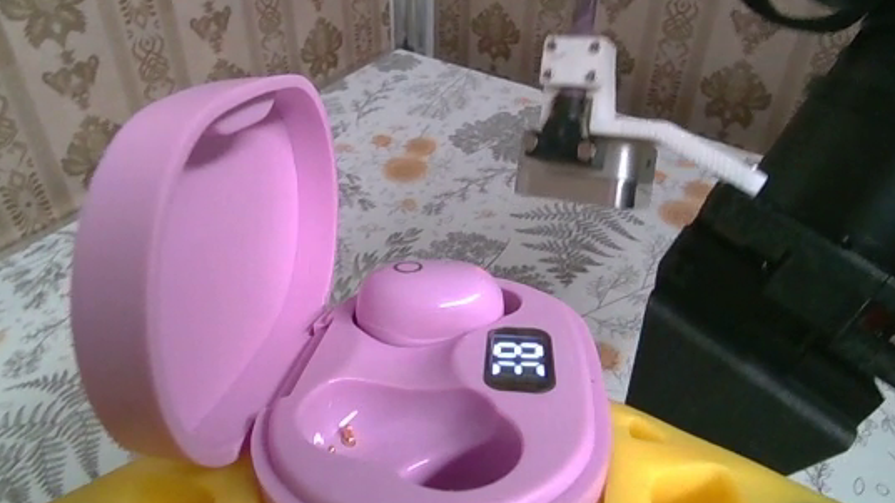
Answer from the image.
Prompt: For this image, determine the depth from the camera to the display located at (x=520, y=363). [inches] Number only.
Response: 3.2

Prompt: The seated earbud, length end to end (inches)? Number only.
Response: 0.8

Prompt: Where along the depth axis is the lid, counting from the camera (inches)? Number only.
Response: 3.1

